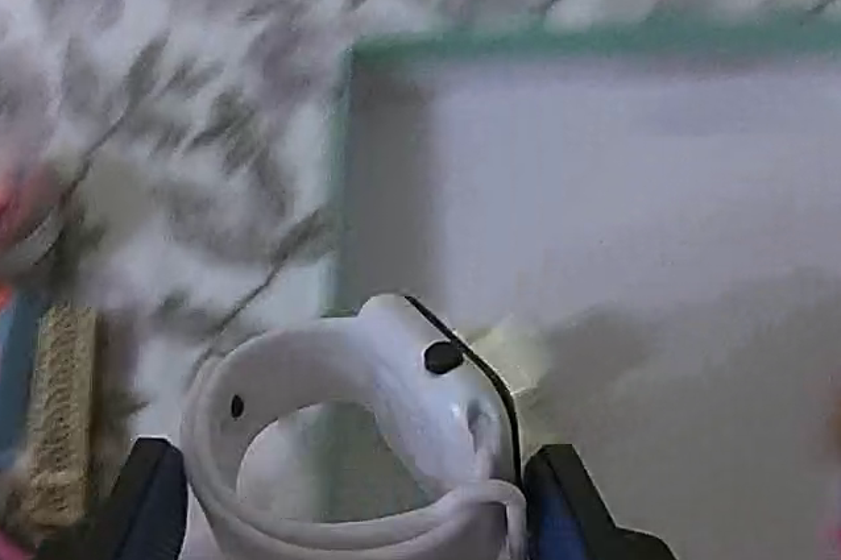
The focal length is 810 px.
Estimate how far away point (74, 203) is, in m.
0.321
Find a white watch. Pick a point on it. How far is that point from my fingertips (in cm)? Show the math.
Where the fingertips would meet: pixel (353, 469), depth: about 12.9 cm
White watch: pixel (393, 360), depth: about 12.8 cm
Ahead = object depth - fingertip depth = 12.8 - 12.9 = -0.1 cm
Right of the fingertips: about 0.6 cm
Down from the fingertips: about -1.8 cm
Straight-line distance = sqrt(ahead^2 + right^2 + down^2) = sqrt((-0.1)^2 + 0.6^2 + (-1.8)^2) = 1.9 cm
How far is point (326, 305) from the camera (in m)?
0.279
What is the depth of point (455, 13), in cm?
34.2
